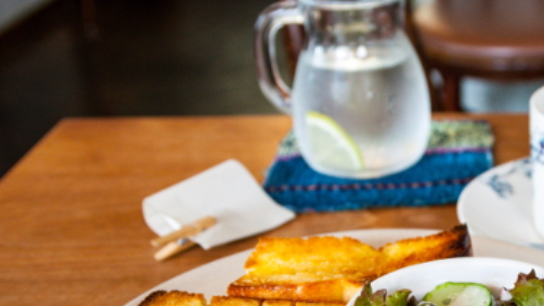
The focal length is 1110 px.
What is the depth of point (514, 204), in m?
0.597
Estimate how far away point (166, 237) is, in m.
0.559
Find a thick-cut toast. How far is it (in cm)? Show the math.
Pixel: (335, 266)
Edges: (228, 289), (471, 243)
Apparent size = √((471 − 228)² + (289 − 243)²) = 247 px
Actual size ≈ 10.4 cm
Depth = focal length × actual size ÷ apparent size = 1110 × 10.4 ÷ 247 = 46.7 cm
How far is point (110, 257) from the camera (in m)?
0.564
